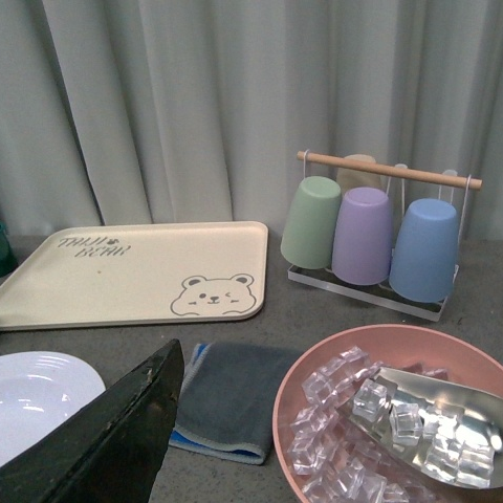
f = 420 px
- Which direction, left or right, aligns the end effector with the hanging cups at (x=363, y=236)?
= right
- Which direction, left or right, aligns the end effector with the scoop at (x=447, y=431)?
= right
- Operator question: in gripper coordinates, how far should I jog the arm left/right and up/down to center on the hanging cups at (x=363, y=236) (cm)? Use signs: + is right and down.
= [5, 16]
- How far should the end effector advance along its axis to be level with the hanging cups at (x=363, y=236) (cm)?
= 37
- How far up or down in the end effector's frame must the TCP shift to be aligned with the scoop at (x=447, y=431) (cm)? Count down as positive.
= 20
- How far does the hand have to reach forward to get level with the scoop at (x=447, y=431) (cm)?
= 13
